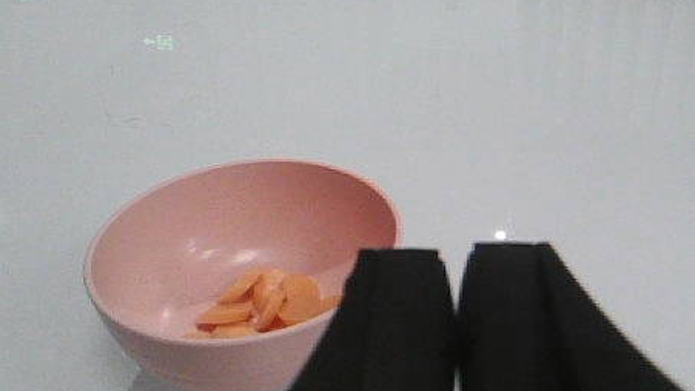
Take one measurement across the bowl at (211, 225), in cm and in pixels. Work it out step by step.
Real size ≈ 12.5 cm
Opposite edges: (146, 370), (305, 162)
Size in the image = √((305 - 146)² + (370 - 162)²) = 262 px
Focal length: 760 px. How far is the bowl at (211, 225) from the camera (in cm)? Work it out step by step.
Depth = focal length × real size / size in the image = 760 × 12.5 / 262 = 36.3 cm
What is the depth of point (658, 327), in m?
0.380
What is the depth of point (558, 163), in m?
0.523
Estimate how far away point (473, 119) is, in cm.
58.0
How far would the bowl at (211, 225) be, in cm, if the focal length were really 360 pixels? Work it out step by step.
Depth = focal length × real size / size in the image = 360 × 12.5 / 262 = 17.2 cm
